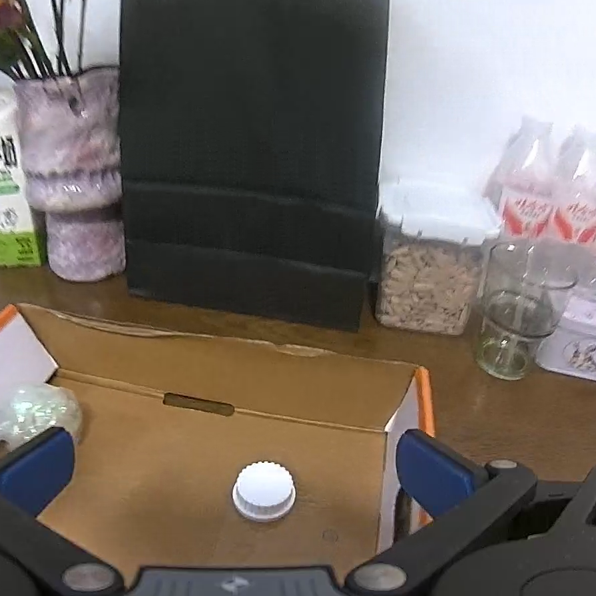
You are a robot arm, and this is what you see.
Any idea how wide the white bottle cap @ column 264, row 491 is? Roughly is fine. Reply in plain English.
I'd put it at 0.04 meters.
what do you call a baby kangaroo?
a joey
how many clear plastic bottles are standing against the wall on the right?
there are two bottles.
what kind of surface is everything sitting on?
a brown wooden tabletop
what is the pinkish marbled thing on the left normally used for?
it's a vase, used for holding flowers.
